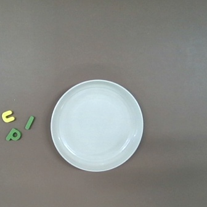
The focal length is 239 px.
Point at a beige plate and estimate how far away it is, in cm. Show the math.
Pixel: (97, 125)
Opposite edges: (50, 125), (143, 125)
Apparent size = 143 − 50 = 93 px
Real size ≈ 19.9 cm
Distance from the camera = focal length × real size ÷ apparent size = 239 × 19.9 ÷ 93 = 51.1 cm
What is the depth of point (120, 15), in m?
0.490
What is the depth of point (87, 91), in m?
0.511
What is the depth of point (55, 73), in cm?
51.1
